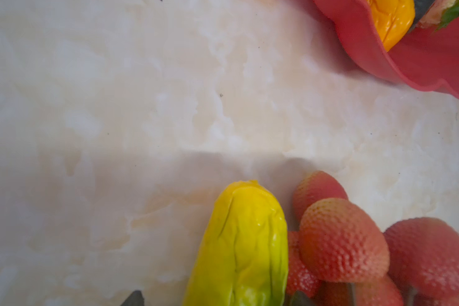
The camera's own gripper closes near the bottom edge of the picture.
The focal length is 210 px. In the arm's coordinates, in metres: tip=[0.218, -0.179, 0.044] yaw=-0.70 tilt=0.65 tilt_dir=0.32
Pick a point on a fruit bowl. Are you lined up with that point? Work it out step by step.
Fruit bowl: pixel (437, 60)
Spot straight below the gripper: (215, 303)
Error right in the picture ≈ 0.226 m
Error up in the picture ≈ 0.166 m
Picture right, in the arm's axes = (cos(yaw), sin(yaw)) = (cos(-0.70), sin(-0.70)) = (0.765, -0.644)
Picture up, in the arm's axes = (-sin(yaw), cos(yaw)) = (0.644, 0.765)
Move = error right × picture right + error up × picture up = 0.226 × (0.765, -0.644) + 0.166 × (0.644, 0.765) = (0.280, -0.019) m
New position = tip + move = (0.218, -0.179) + (0.280, -0.019) = (0.498, -0.198) m
Distance to move = √(0.280² + (-0.019)²) = 0.281 m
Lined up (within 0.02 m)? 0.281 ≥ 0.02, so no
